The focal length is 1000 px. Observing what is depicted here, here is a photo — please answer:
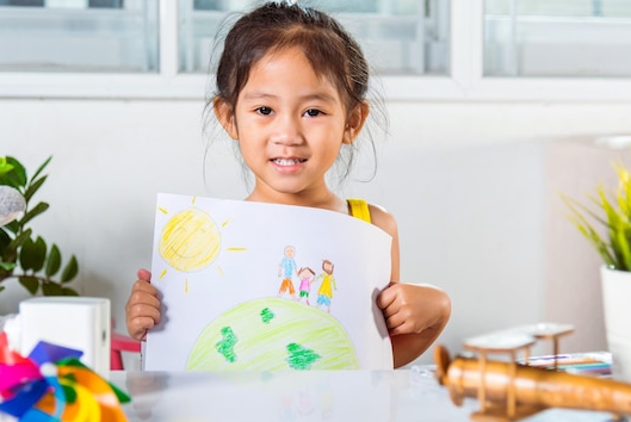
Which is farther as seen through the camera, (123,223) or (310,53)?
(123,223)

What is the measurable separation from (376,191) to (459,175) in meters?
0.19

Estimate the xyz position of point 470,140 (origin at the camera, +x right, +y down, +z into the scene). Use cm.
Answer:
(33, -15, 214)

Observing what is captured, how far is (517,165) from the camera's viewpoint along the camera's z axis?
2.17m

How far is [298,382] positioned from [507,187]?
5.19ft

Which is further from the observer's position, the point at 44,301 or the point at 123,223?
the point at 123,223

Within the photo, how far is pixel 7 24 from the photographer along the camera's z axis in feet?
6.73

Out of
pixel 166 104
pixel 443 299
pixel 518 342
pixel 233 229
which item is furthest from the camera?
pixel 166 104

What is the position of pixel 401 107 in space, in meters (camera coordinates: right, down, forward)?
(0.18, -0.22, 2.10)

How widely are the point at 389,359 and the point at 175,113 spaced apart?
117cm

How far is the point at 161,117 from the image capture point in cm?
202

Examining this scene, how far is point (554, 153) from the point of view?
2.13 meters

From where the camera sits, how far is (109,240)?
203 cm

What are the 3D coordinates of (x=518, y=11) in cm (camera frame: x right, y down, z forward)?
(45, -44, 223)

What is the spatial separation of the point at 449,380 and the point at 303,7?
83cm

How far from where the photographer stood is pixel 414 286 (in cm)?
107

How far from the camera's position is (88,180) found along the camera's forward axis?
2.01m

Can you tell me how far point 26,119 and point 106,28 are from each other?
268 millimetres

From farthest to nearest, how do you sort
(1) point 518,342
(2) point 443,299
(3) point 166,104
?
1. (3) point 166,104
2. (2) point 443,299
3. (1) point 518,342

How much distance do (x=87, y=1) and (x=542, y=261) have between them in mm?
1117

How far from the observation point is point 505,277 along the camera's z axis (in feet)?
7.22

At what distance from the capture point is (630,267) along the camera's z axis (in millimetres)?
681

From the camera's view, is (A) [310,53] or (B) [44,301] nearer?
(B) [44,301]
